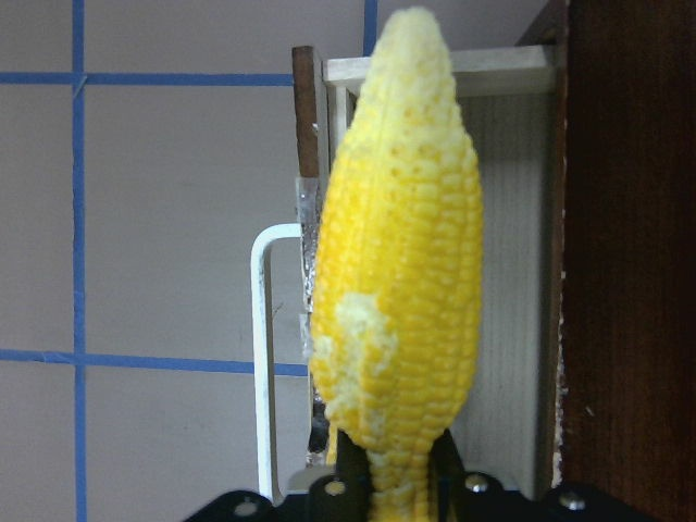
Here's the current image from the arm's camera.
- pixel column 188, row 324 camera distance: 432 mm
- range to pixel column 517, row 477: 304 mm
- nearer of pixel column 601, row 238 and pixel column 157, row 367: pixel column 601, row 238
